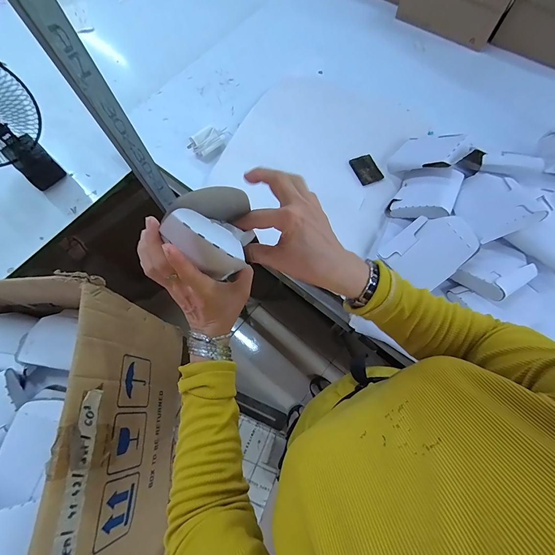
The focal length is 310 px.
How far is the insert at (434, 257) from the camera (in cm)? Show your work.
Endpoints: (399, 275), (464, 221)
Actual span ≈ 15.3 cm
Span in the image = √((464 − 399)² + (275 − 221)²) = 85 px
Depth = focal length × actual span ÷ span in the image = 310 × 15.3 ÷ 85 = 55.8 cm
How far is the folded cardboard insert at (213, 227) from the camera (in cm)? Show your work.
Endpoints: (160, 233), (254, 233)
Actual span ≈ 9.5 cm
Span in the image = 254 − 160 = 94 px
Depth = focal length × actual span ÷ span in the image = 310 × 9.5 ÷ 94 = 31.3 cm
